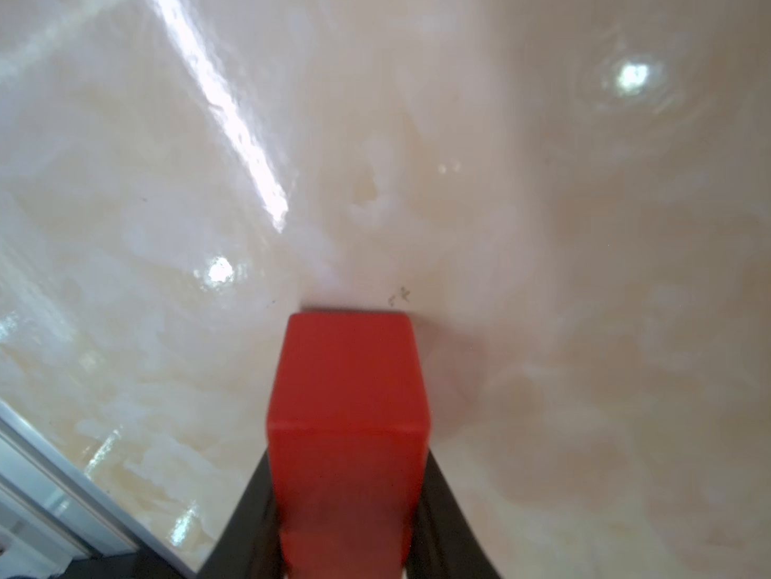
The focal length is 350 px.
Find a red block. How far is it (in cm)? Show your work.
Position in the image: (347, 406)
Opposite edges: (268, 445), (427, 445)
Apparent size = 427 - 268 = 159 px
True size: about 2.8 cm
Distance = focal length * true size / apparent size = 350 * 2.8 / 159 = 6.2 cm
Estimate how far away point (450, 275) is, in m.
0.082
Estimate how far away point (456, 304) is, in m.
0.086
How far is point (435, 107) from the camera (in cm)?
6.6
